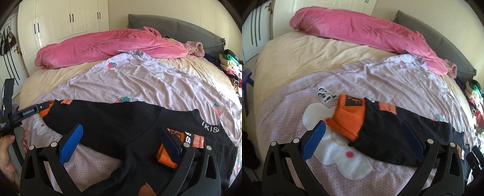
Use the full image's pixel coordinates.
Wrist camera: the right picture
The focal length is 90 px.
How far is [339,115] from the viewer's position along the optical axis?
0.13 meters

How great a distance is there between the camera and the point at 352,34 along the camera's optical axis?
1.491 feet

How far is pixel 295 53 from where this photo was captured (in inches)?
10.39

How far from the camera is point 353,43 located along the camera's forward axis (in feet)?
1.47

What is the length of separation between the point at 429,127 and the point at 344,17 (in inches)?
28.92

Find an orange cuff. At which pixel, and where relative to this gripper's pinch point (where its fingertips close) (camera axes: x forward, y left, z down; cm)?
[349,117], offset (0.4, 1.9, -0.3)

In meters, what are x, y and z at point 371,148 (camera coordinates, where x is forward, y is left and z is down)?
(0.127, -0.014, 0.081)

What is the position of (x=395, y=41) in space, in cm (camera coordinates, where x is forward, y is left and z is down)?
(51.2, -21.9, -36.2)

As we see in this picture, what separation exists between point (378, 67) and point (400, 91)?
117mm

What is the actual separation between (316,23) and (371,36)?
34.9cm

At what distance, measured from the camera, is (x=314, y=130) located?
0.08 m

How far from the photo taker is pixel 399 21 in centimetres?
139.4

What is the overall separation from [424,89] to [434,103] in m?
0.07

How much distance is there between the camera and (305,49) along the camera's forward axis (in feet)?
0.96

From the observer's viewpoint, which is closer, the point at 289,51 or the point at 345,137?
the point at 345,137

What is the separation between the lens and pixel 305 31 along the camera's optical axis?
42.0 cm

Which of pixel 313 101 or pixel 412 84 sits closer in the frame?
pixel 313 101

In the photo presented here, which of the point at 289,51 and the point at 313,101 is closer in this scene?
the point at 313,101
